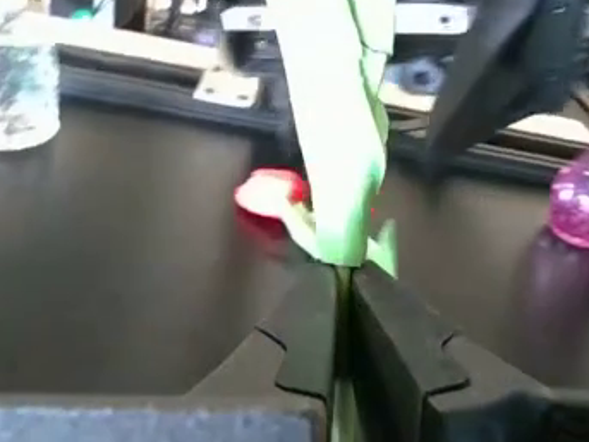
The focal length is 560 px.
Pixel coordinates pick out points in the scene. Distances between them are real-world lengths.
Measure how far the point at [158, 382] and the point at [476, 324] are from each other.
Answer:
7.5 inches
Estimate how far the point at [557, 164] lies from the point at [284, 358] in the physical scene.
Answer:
20.5 inches
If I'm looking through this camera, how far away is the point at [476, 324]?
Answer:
13.4 inches
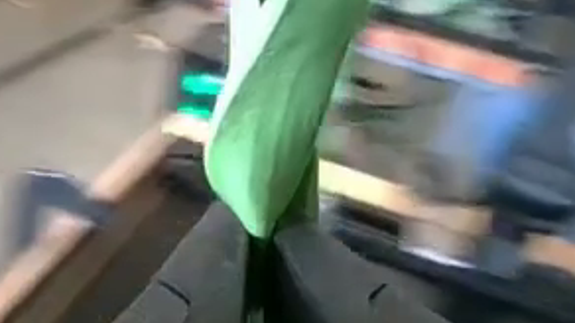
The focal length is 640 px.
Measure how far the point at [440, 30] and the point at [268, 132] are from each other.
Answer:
66.8 inches
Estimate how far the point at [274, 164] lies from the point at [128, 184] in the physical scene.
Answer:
22.6 inches
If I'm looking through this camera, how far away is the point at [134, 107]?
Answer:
113.7 inches
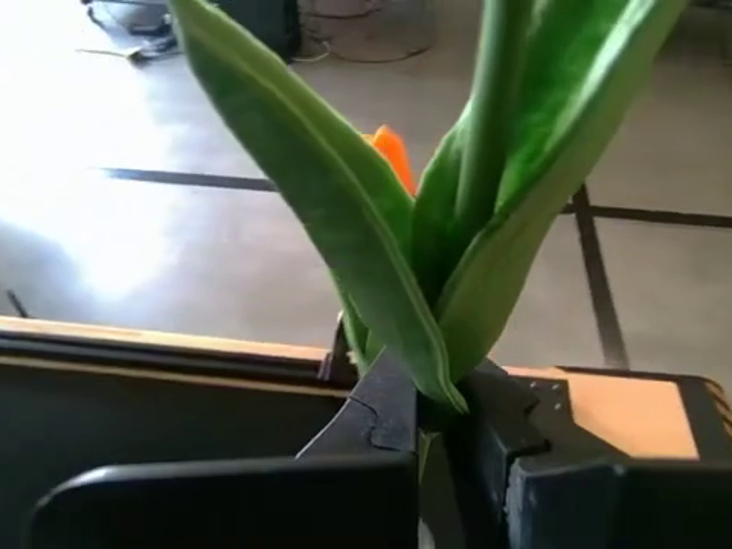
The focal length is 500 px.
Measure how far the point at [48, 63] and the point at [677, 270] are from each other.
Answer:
128.3 inches
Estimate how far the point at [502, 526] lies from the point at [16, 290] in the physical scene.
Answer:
80.5 inches
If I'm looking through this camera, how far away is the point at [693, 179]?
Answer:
81.6 inches
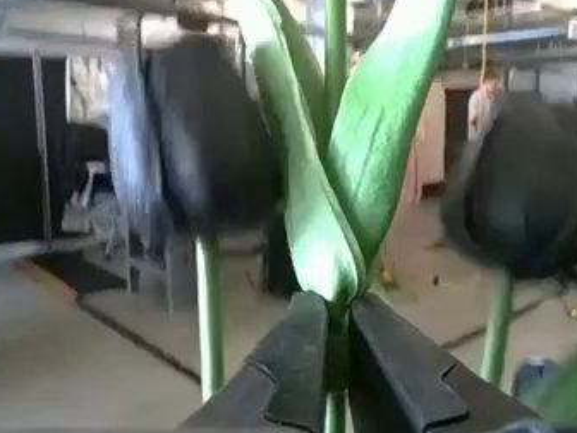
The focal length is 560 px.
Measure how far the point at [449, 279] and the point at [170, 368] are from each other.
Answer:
93.4 inches
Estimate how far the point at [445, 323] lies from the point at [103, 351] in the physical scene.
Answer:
76.9 inches
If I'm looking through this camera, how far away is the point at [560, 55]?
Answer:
202.6 inches
